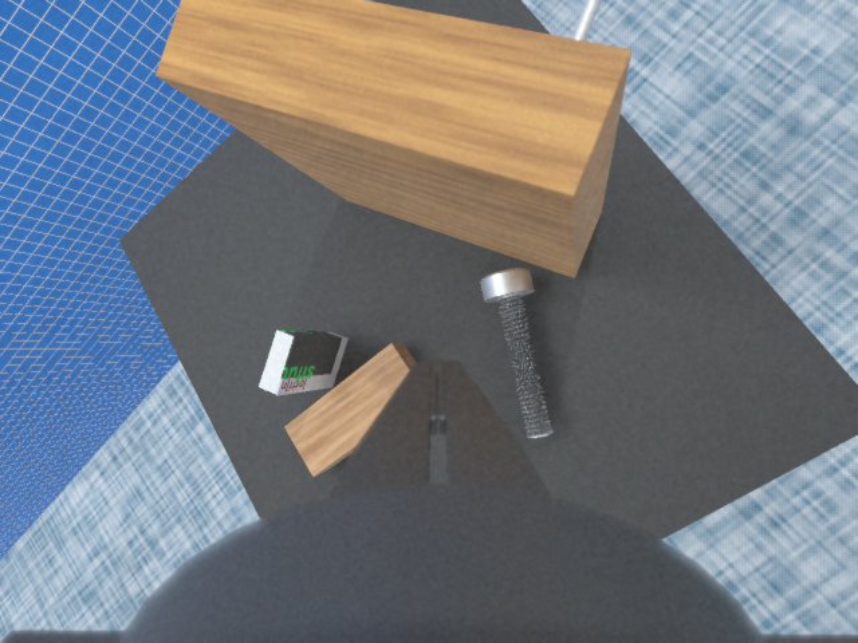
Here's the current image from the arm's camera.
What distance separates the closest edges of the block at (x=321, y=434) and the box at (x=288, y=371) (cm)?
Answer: 0.6 cm
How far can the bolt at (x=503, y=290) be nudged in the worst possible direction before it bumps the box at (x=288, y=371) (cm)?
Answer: 10.3 cm
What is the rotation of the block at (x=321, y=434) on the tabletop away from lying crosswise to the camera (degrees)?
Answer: 36°
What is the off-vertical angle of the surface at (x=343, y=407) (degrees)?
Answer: 90°
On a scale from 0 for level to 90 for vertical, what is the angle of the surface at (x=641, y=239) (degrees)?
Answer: 0°
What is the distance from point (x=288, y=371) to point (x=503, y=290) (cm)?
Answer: 13.4 cm
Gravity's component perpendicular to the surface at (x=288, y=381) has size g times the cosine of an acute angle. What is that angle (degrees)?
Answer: 89°
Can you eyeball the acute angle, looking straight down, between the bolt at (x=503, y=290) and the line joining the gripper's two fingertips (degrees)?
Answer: 79°
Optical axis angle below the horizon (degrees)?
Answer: 72°
